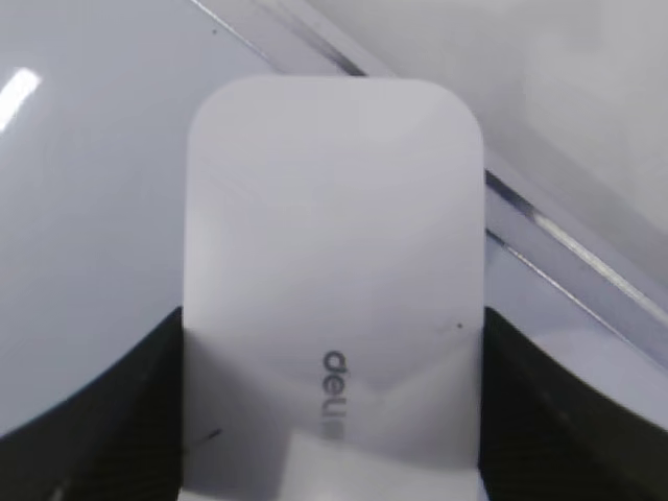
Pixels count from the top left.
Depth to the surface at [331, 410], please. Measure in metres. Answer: 0.109 metres.
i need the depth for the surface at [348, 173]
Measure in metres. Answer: 0.107 metres.
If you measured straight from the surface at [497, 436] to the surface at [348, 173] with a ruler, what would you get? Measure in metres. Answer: 0.058 metres.
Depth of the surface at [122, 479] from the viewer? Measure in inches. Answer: 2.8 inches.
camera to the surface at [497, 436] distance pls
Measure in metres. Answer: 0.096 metres.
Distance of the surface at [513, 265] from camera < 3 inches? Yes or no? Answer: No.
